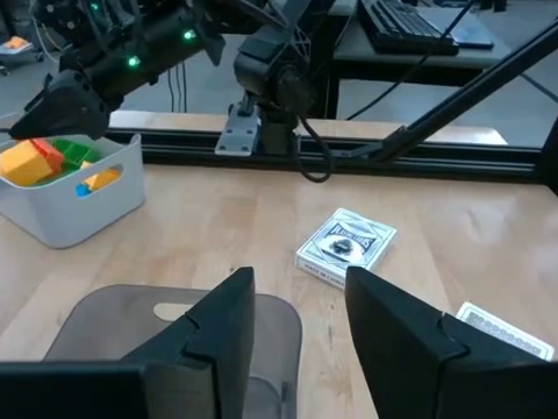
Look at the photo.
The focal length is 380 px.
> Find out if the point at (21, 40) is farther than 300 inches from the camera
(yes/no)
No.
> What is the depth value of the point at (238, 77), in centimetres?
About 46.5 centimetres.
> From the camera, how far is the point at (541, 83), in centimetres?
About 325.9 centimetres.
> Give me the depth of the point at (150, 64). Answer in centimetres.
About 34.5 centimetres.
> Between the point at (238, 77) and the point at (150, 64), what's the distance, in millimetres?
About 141 millimetres.
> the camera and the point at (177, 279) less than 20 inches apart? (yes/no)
Yes.
